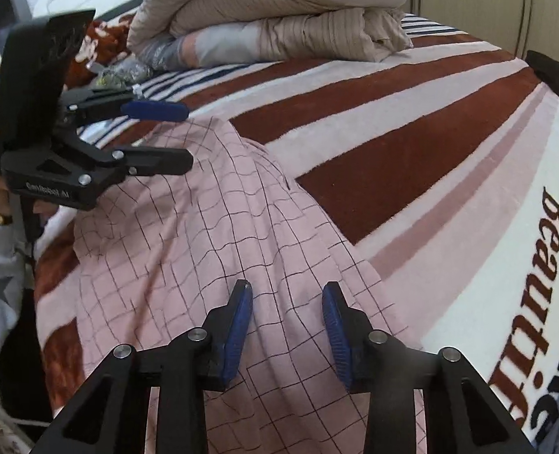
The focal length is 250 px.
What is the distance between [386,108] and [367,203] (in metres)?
0.154

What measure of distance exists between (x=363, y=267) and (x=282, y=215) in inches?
2.27

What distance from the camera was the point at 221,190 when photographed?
157mm

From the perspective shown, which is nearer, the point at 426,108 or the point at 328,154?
the point at 328,154

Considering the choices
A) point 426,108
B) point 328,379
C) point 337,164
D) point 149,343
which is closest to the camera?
point 328,379

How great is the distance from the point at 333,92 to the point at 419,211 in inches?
8.09

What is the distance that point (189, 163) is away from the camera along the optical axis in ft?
0.506

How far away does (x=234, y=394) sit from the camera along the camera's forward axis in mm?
102

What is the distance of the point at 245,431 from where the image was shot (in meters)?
0.094

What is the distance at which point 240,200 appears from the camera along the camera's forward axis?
0.149 meters

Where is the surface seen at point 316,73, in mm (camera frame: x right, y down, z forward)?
(56, -237, 337)

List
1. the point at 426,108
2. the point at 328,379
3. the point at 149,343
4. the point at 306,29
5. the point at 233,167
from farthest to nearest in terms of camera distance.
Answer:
the point at 306,29, the point at 426,108, the point at 233,167, the point at 149,343, the point at 328,379

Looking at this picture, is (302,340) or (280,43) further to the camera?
(280,43)

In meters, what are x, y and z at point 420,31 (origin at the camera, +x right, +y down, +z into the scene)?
(0.432, -0.599, 0.511)

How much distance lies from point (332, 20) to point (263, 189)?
376 mm

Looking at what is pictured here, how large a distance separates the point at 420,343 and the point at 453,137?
0.216 meters

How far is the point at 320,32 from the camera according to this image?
335mm

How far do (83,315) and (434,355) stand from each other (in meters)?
0.206

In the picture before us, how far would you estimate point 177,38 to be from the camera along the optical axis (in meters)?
0.433

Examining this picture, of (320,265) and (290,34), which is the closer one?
(320,265)

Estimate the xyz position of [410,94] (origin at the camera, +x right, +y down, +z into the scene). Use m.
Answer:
(0.174, -0.176, 0.271)

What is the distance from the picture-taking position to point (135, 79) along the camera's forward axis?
0.476 meters

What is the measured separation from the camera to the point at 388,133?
0.223 metres
